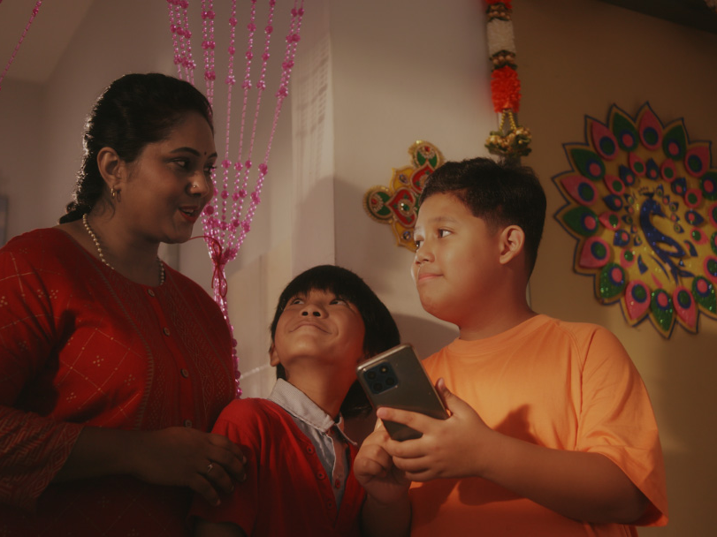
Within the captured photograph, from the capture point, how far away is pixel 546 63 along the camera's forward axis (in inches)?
82.6

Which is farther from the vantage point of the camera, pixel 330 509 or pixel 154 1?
pixel 154 1

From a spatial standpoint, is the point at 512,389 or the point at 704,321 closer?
the point at 512,389

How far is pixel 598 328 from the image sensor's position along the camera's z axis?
120 centimetres

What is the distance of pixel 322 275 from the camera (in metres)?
1.41

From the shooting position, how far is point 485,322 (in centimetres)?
127

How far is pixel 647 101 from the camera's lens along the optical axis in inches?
88.9

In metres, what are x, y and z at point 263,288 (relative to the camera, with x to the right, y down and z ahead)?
(-0.26, 0.05, 2.01)

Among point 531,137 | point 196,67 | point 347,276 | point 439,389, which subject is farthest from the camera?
point 196,67

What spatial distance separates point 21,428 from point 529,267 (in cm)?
85

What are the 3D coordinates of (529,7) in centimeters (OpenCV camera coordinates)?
(48, -74, 210)

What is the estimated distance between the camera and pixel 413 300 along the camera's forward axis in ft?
5.29

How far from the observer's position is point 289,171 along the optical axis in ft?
6.13

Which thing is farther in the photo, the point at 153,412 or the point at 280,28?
the point at 280,28

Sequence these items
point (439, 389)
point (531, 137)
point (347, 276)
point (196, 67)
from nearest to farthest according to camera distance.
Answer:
point (439, 389) < point (347, 276) < point (531, 137) < point (196, 67)

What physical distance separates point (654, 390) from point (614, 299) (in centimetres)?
27

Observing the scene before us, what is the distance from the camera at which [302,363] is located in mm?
1304

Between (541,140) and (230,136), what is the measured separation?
3.04 ft

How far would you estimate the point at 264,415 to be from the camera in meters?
1.20

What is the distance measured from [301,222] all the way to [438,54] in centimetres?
54

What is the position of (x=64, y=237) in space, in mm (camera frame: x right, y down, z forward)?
(-445, -47, 1150)

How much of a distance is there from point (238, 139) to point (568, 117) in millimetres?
967

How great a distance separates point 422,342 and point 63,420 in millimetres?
785
